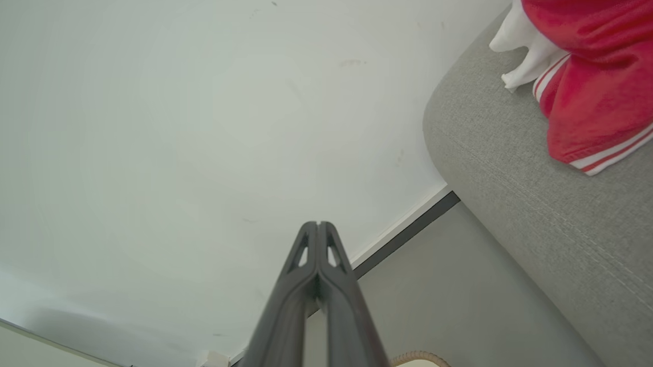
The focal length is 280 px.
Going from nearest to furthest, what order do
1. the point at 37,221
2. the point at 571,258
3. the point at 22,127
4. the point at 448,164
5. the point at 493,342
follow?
1. the point at 571,258
2. the point at 448,164
3. the point at 493,342
4. the point at 22,127
5. the point at 37,221

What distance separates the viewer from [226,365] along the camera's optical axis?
37.38 inches

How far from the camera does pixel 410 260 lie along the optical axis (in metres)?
0.72

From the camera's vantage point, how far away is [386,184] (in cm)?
68.6

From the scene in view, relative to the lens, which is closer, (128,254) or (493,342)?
(493,342)

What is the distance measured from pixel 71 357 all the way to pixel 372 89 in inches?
42.32

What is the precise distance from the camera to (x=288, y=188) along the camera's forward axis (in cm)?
66.8

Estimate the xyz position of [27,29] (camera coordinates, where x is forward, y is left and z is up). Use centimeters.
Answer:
(47.5, 52.9, 27.5)

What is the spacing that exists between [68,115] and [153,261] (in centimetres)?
40.7

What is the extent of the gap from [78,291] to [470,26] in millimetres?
1221

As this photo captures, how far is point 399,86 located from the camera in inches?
22.88

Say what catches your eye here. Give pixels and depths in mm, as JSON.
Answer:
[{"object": "seat", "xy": [573, 213], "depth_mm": 193}]

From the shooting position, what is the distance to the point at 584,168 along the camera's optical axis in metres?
0.19

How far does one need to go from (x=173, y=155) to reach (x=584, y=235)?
67.3 cm

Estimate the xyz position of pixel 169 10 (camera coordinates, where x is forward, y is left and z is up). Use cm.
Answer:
(49.1, 27.1, 29.7)

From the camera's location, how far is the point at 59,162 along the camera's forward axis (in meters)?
0.59

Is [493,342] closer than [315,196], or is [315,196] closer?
[493,342]

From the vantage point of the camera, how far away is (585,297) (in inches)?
7.25
